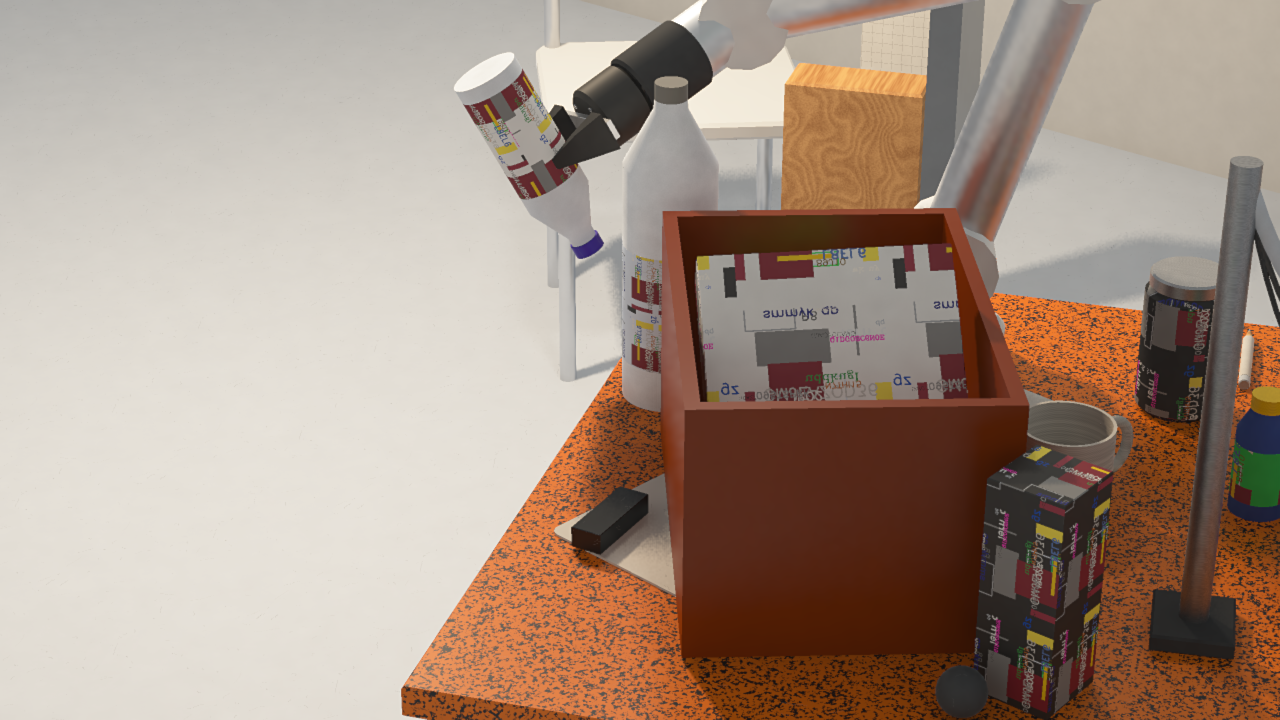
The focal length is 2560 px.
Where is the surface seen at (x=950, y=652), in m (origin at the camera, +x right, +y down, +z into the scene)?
(0.245, 0.231, 2.025)

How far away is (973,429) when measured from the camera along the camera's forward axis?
193.7 centimetres

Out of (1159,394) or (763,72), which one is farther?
(763,72)

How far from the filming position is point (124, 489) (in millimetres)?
3998

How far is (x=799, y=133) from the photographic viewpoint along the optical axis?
381.5 centimetres

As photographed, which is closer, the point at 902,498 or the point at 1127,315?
the point at 902,498

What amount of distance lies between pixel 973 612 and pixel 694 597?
220 mm

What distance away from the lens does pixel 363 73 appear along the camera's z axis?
5689mm

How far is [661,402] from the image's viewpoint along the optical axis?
7.645 ft

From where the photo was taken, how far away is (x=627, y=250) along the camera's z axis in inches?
92.50

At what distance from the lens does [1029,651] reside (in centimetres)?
193.2

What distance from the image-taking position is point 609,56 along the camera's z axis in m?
4.43

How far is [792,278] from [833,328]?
5.3 cm

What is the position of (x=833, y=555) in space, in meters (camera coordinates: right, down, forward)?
(0.150, 0.151, 1.982)

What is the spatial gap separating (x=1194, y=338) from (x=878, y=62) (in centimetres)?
199.4

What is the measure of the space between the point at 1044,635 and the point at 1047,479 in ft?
0.39

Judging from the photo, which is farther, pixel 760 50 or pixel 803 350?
pixel 760 50
